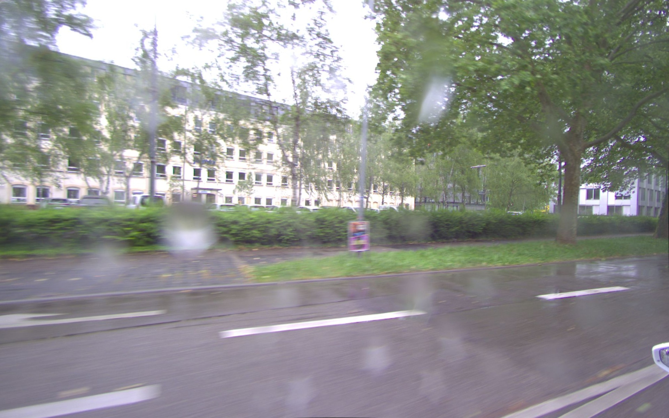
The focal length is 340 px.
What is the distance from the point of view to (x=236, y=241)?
1288cm

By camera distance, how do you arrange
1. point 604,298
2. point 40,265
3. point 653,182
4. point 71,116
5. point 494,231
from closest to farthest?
point 604,298 < point 40,265 < point 71,116 < point 494,231 < point 653,182

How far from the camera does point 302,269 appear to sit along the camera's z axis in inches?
347

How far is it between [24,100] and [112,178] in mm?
40064

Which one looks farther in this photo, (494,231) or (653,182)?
(653,182)

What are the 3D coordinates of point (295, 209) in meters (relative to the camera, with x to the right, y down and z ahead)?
(-1.70, -0.09, 14.11)

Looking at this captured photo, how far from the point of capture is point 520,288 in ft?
24.5

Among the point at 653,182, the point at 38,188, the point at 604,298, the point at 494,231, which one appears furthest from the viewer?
the point at 653,182

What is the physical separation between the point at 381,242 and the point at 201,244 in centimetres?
801

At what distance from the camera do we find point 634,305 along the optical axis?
6114mm

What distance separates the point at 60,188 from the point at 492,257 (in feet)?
165

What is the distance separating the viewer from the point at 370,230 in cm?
1605

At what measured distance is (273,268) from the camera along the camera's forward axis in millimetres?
8747

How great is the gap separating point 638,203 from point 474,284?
3324 inches

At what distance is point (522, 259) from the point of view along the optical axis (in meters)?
12.1

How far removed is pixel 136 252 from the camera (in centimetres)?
1103

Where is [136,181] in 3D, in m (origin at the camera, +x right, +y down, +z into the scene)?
(-27.92, -4.05, 47.72)

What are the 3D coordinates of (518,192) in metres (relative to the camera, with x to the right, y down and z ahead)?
(28.17, -2.86, 53.21)

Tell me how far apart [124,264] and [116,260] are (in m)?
1.32

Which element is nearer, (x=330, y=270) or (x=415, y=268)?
(x=330, y=270)

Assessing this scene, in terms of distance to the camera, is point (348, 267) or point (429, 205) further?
point (429, 205)

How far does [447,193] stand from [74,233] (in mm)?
42419

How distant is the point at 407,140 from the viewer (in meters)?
15.7
